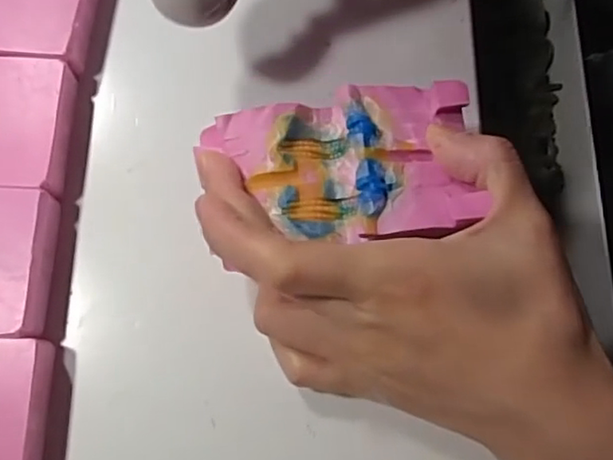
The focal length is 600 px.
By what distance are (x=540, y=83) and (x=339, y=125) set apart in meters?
0.181

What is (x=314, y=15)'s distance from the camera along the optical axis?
0.923ft

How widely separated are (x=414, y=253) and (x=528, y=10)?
0.241 metres

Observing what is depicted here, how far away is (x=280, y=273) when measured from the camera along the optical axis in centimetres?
18.7

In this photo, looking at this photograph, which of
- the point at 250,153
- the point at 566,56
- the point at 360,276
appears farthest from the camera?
the point at 566,56

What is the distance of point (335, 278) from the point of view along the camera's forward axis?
7.55 inches

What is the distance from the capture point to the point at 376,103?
224 mm

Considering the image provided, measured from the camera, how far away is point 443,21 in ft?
0.940

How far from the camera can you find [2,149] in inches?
9.46

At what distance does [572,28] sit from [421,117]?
181 mm

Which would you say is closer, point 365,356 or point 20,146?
point 365,356

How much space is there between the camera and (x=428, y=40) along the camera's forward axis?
28.4cm

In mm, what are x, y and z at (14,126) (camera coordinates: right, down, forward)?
(-122, -44, 244)

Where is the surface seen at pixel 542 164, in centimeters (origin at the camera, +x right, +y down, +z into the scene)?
(13.9, -3.9, 35.4)

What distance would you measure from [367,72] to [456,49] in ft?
0.149

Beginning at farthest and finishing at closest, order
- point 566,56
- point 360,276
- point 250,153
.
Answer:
point 566,56, point 250,153, point 360,276

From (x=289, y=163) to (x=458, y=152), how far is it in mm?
61

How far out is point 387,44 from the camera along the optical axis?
282mm

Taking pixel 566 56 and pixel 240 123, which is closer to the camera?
pixel 240 123

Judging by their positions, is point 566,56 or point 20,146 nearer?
point 20,146

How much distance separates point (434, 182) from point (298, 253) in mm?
60

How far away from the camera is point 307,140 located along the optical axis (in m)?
0.228

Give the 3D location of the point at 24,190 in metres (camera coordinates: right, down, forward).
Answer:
(-0.113, -0.016, 0.235)
